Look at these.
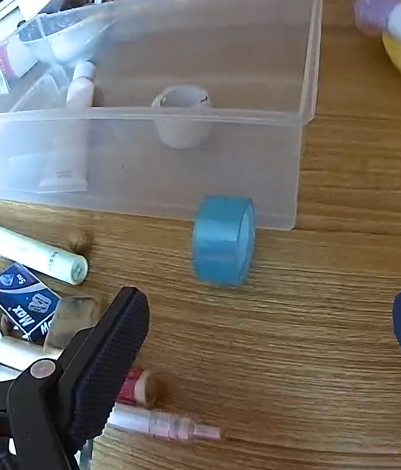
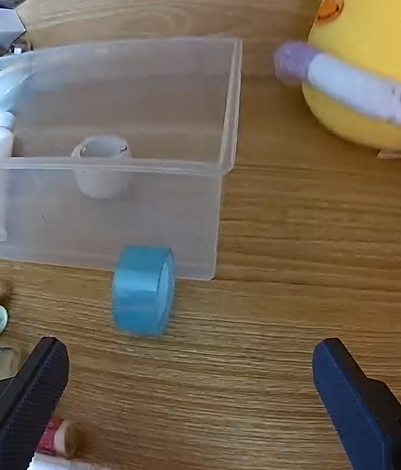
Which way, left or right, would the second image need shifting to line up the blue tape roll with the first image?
right

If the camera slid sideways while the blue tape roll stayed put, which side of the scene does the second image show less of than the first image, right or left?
left

